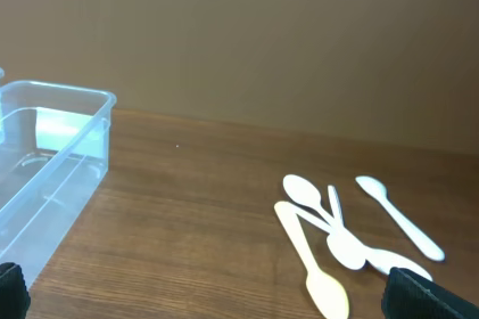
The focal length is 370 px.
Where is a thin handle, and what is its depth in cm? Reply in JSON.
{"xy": [427, 245], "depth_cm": 39.8}
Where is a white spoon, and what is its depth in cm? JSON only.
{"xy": [371, 185], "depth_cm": 49.3}
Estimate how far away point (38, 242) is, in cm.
30.6
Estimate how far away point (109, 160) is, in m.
0.487
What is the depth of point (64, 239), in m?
0.356
